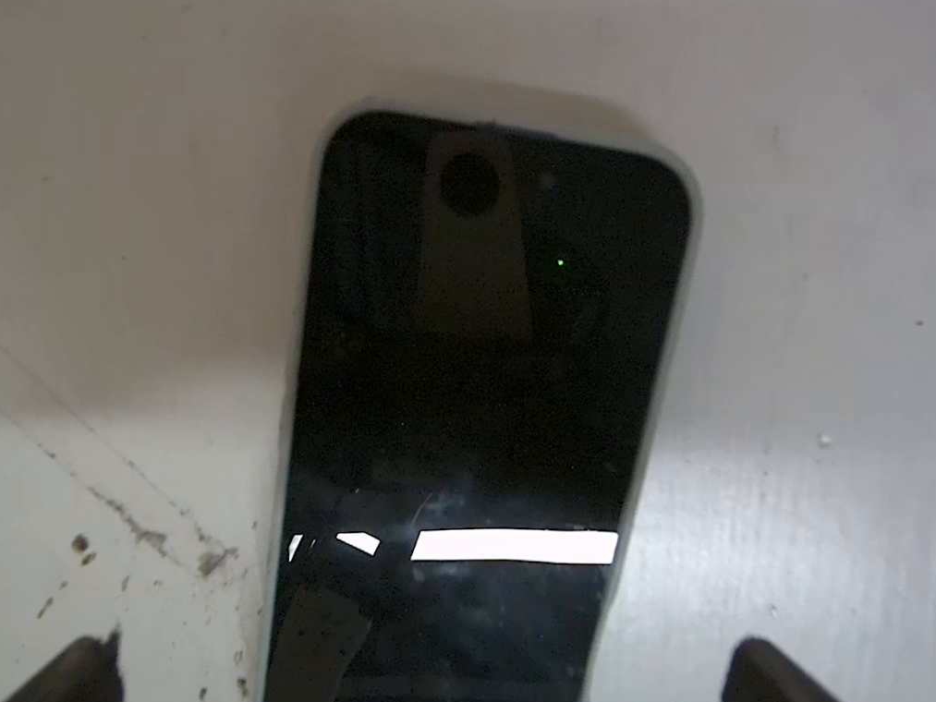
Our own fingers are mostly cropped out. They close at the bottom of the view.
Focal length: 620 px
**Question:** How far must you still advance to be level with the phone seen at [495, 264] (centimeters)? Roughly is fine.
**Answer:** The phone seen at [495, 264] lies ahead of the gripper tips, along the gripper axis, by 5 cm.

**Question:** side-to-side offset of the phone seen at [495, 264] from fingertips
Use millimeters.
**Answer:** Laterally, the phone seen at [495, 264] lies away from the gripper tips by 14 mm right.

